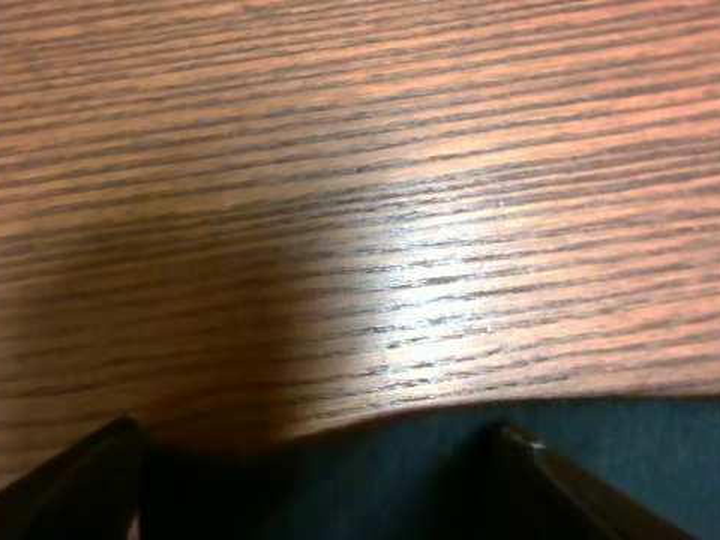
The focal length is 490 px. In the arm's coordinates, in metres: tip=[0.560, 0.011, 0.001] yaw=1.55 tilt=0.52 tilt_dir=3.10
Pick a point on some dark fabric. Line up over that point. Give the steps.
Dark fabric: pixel (699, 456)
Where the gripper would land: (314, 437)
Gap right in the picture ≈ 0.078 m
Gap up in the picture ≈ -0.003 m
Picture right, in the arm's axes = (cos(yaw), sin(yaw)) = (cos(1.55), sin(1.55)) = (0.021, 1.000)
Picture up, in the arm's axes = (-sin(yaw), cos(yaw)) = (-1.000, 0.021)
Move = gap right * picture right + gap up * picture up = 0.078 * (0.021, 1.000) + (-0.003) * (-1.000, 0.021) = (0.005, 0.078) m
Target = tip + move = (0.560, 0.011) + (0.005, 0.078) = (0.565, 0.089) m
Distance to move = sqrt(0.005^2 + 0.078^2) = 0.078 m
Lined up before moving (within 0.02 m)? 0.078 >= 0.02, so no
